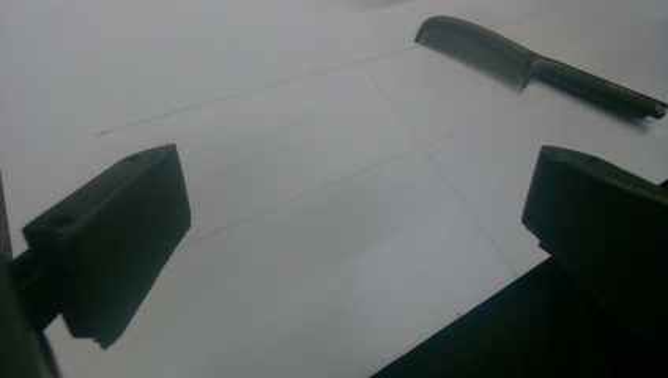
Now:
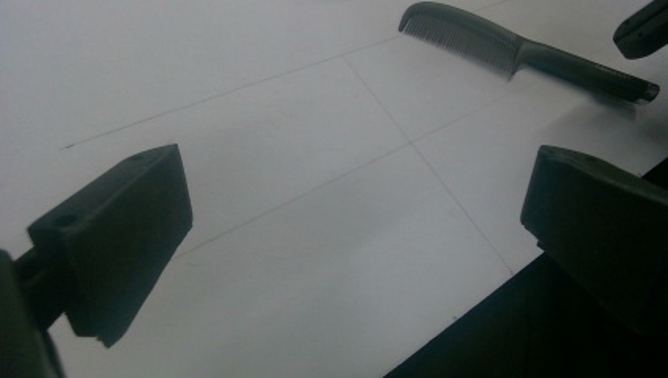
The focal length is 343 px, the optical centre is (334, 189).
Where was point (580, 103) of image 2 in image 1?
[590, 118]
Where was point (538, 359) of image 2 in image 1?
[539, 361]
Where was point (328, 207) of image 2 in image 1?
[340, 202]
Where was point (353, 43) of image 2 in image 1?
[371, 51]
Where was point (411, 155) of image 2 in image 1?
[423, 158]
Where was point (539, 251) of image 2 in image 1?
[545, 254]
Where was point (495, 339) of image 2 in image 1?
[497, 338]
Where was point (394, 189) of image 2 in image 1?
[405, 189]
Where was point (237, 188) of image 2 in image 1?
[255, 179]
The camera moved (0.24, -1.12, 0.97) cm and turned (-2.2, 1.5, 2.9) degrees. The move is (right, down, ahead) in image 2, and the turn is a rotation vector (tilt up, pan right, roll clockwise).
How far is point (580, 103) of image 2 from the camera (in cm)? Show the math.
Same point in image 1: (590, 118)
Lens distortion: small
With the camera's turn undone = (590, 118) rotated by (2.2, -1.5, -2.9) degrees = (574, 93)
Parallax in y = 93 − 103 = -10 px
Pixels from centre = 93 − 189 = -96 px
Depth = (focal length × move down − pixels from centre × move ahead) / parallax = (343 × (-1.12) − (-96) × 0.97) / (-10) = (-384.16 − (-93.12)) / (-10) = -291.04 / (-10) = 29.1 cm
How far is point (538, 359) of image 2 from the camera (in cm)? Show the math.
Same point in image 1: (539, 361)
Lens distortion: small
With the camera's turn undone = (539, 361) rotated by (2.2, -1.5, -2.9) degrees = (531, 332)
Parallax in y = 332 − 359 = -27 px
Pixels from centre = 332 − 189 = 143 px
Depth = (focal length × move down − pixels from centre × move ahead) / parallax = (343 × (-1.12) − 143 × 0.97) / (-27) = (-384.16 − 138.71) / (-27) = -522.87 / (-27) = 19.4 cm
